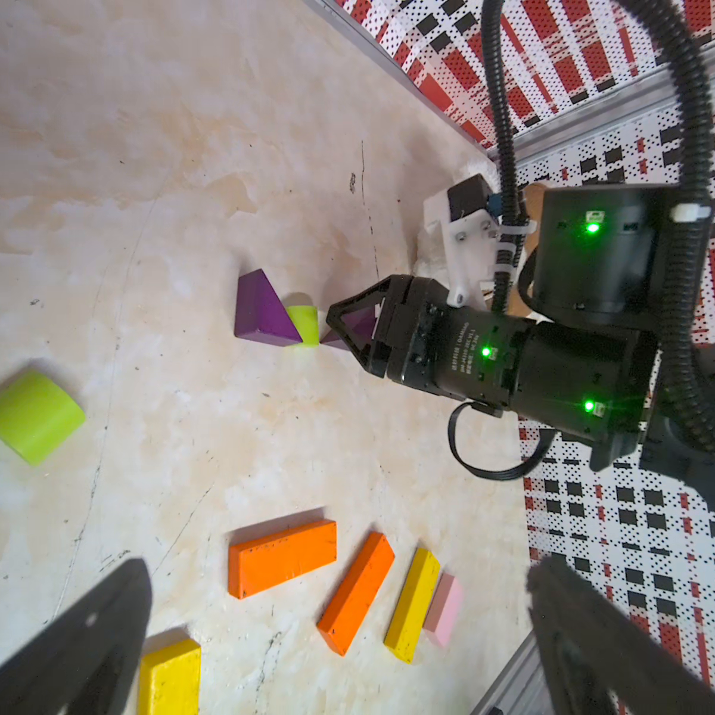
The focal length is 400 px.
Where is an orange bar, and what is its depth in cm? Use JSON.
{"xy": [271, 559], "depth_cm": 27.9}
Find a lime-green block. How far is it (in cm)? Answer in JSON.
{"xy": [29, 413], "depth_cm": 18.7}
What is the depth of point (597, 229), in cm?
17.7
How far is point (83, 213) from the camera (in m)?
0.225
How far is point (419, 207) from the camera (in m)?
0.493
